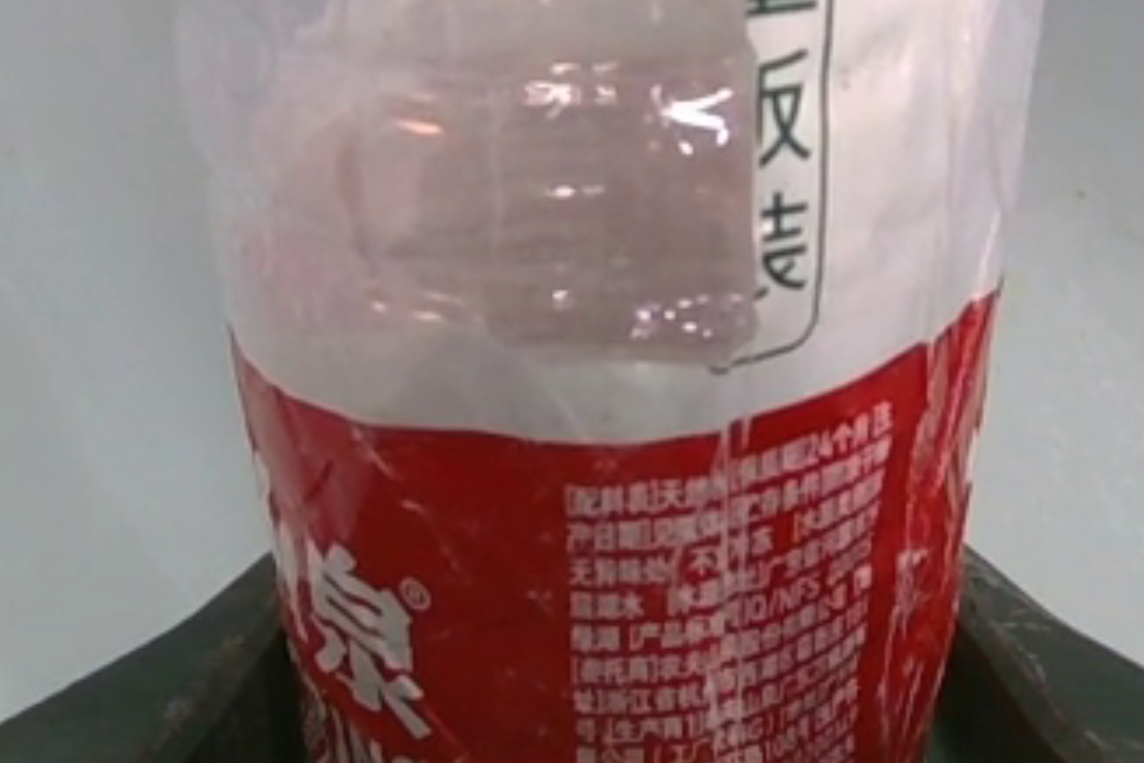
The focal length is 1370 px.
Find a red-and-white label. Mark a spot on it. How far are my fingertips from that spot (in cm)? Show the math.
Where the fingertips would meet: pixel (631, 554), depth ≈ 14.9 cm
Red-and-white label: pixel (624, 680), depth ≈ 8.6 cm
Ahead = object depth − fingertip depth = 8.6 − 14.9 = -6.3 cm
Right of the fingertips ≈ 0.0 cm
Down from the fingertips ≈ 0.0 cm
Straight-line distance = √(ahead² + right² + down²) = √((-6.3)² + 0.0² + 0.0²) = 6.3 cm
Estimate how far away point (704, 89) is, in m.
0.073
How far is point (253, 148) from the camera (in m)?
0.078
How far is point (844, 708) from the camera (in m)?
0.094
